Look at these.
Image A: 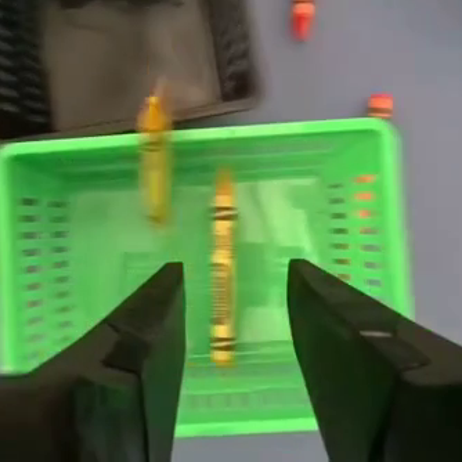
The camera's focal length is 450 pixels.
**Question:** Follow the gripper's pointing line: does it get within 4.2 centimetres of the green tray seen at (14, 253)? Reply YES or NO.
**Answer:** NO

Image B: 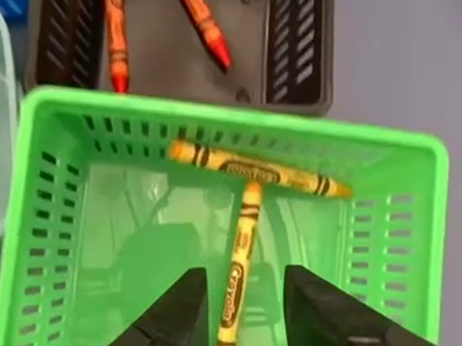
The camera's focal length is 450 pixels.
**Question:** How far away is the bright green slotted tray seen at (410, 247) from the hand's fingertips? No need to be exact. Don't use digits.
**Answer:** Ten centimetres

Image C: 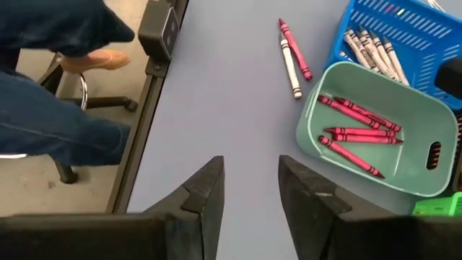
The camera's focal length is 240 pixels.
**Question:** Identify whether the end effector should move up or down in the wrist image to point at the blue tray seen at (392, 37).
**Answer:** Up

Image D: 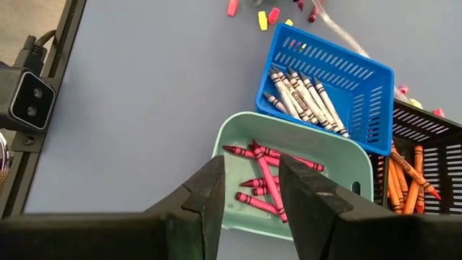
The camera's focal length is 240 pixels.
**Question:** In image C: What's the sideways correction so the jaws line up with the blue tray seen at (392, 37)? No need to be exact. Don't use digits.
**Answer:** Right by twenty-one centimetres

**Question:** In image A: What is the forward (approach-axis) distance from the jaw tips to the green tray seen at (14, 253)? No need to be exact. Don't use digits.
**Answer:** Six centimetres

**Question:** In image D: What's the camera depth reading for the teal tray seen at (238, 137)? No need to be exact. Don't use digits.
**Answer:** Twenty-six centimetres

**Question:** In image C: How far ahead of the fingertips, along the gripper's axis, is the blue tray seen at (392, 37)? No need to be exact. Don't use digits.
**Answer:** Twenty-five centimetres

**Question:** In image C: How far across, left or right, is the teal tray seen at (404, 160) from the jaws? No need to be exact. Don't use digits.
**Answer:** Right by twenty centimetres

